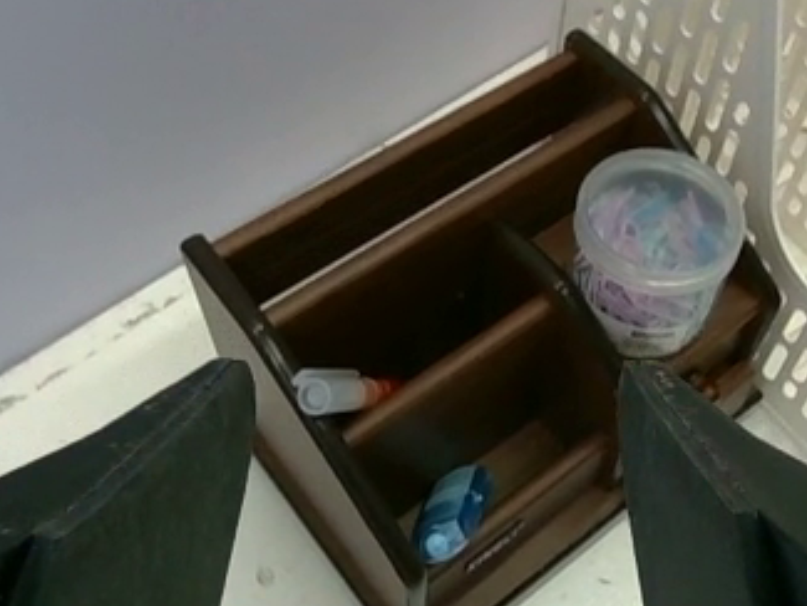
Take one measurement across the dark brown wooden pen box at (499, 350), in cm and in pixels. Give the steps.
Actual size ~ 17.5 cm
Endpoints: (392, 148), (595, 530)
Size in pixels = sqrt((595 - 392)**2 + (530 - 148)**2) = 433 px
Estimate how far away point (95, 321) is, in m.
0.469
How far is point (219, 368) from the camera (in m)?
0.139
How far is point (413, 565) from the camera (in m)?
0.315
